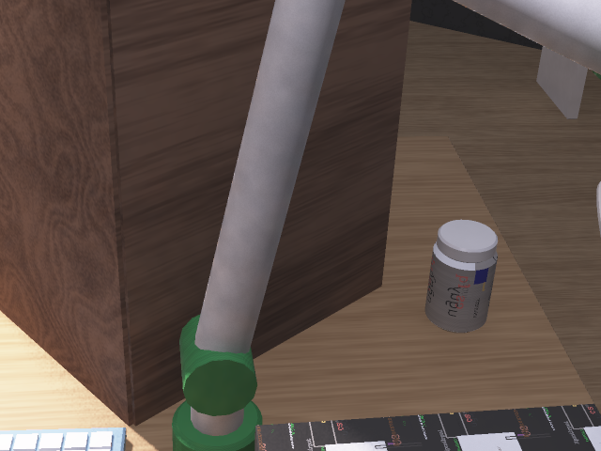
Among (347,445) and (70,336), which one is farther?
(70,336)

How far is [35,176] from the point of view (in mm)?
752

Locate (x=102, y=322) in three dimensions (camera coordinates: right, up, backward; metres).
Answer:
(-0.155, -0.076, -0.753)

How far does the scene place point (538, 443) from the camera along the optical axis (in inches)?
22.44

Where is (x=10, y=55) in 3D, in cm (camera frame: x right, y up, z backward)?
(-21.6, 12.6, -71.1)

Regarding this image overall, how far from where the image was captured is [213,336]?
2.243 feet

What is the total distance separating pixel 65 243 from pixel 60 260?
2.4 cm

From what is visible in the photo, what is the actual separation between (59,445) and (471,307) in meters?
0.39

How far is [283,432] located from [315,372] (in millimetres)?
282

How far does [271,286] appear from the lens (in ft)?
2.75

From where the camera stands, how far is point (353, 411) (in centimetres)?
81.0

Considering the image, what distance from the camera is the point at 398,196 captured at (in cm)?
112.6

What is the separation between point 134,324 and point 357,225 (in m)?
0.25

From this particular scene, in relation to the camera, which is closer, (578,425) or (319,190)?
(578,425)

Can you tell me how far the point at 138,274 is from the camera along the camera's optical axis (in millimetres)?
715

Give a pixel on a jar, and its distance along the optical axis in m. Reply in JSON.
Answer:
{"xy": [461, 276], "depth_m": 0.866}

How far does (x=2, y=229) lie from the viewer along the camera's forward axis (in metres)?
0.84
